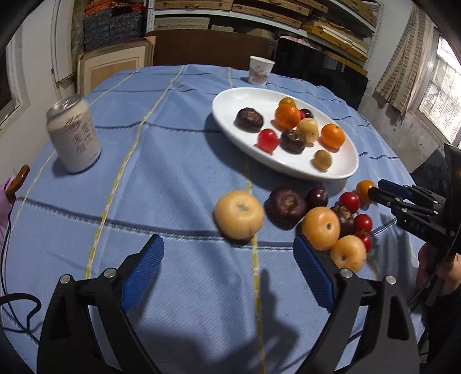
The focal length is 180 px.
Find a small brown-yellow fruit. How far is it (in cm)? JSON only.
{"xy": [239, 213], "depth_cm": 14.2}
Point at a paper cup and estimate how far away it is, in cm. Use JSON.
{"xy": [260, 66], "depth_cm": 40.0}
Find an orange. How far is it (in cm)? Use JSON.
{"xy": [287, 114], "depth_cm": 25.8}
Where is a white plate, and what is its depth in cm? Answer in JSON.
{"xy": [229, 101], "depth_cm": 27.9}
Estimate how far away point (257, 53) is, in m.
1.00
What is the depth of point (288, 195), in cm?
17.5
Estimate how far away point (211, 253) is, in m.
0.14
